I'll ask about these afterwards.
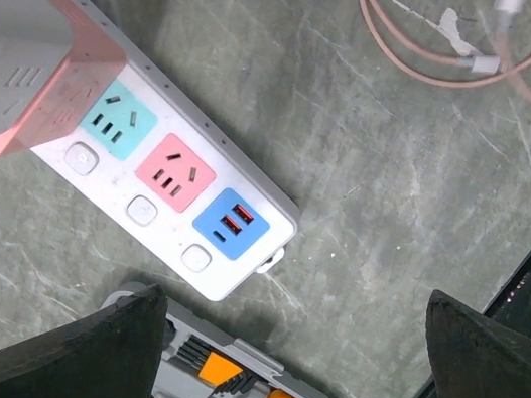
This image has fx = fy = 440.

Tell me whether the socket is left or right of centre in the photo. Left.
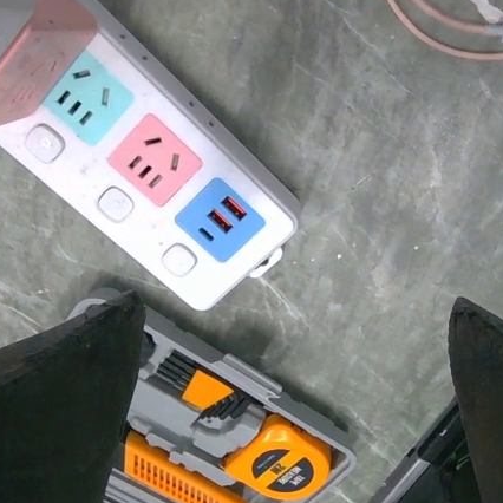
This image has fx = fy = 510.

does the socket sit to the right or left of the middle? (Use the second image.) Left.
